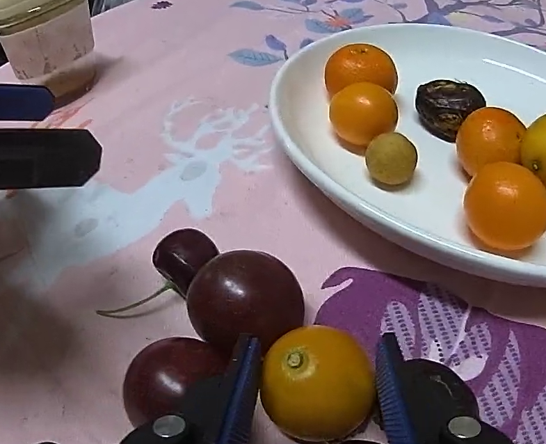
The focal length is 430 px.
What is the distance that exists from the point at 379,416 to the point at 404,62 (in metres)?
0.257

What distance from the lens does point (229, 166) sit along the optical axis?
239 millimetres

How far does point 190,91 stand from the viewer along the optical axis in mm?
304

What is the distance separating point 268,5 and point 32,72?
0.262 meters

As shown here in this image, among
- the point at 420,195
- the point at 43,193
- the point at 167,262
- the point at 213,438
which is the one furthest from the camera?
the point at 43,193

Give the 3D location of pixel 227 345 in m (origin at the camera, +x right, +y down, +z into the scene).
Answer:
(-0.016, 0.041, 0.139)

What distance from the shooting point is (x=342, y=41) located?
0.287 metres

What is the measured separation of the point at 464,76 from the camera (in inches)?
11.36

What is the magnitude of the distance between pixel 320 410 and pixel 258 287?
0.151 ft

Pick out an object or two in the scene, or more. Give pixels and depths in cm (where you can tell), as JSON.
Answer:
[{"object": "white oval plate", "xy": [304, 126]}, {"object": "small orange fruit", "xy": [317, 383], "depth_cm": 11.2}, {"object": "stemmed cherry", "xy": [182, 255], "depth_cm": 17.0}, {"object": "dark red plum", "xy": [245, 303], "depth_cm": 13.8}]

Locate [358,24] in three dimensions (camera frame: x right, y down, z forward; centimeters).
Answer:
(8.0, -19.4, 38.3)

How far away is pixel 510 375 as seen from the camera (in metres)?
0.137

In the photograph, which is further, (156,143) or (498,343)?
(156,143)

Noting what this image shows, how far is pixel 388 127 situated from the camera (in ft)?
0.702

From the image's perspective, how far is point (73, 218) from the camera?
0.219 meters

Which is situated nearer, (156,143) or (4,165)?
(4,165)

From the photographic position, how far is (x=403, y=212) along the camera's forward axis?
0.194m

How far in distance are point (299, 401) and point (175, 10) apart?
45.3cm
